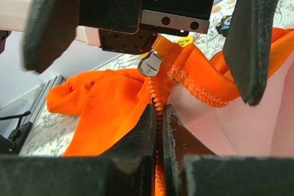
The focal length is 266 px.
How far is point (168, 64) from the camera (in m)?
0.134
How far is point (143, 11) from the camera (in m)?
0.178
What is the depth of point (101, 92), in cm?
50.2
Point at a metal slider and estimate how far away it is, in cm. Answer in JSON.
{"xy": [151, 63], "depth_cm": 13.1}
